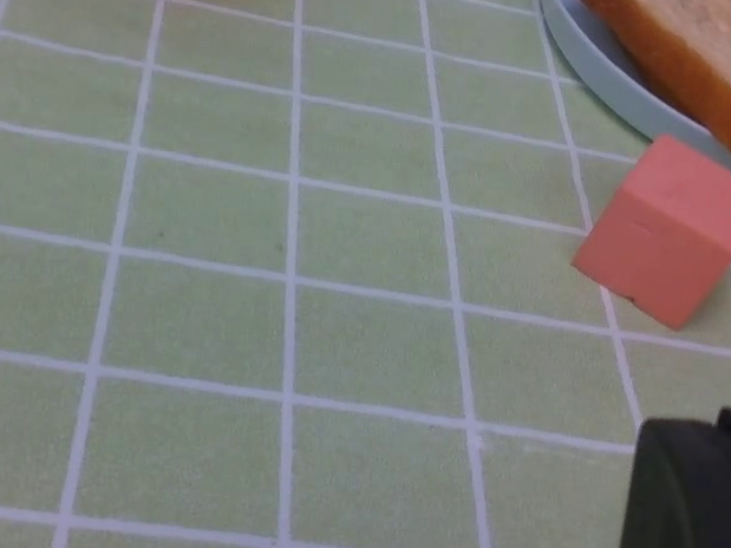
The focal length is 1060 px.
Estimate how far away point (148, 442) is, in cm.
23.9
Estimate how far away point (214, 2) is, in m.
0.360
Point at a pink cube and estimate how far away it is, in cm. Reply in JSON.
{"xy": [667, 230], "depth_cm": 29.0}
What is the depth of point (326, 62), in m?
0.353
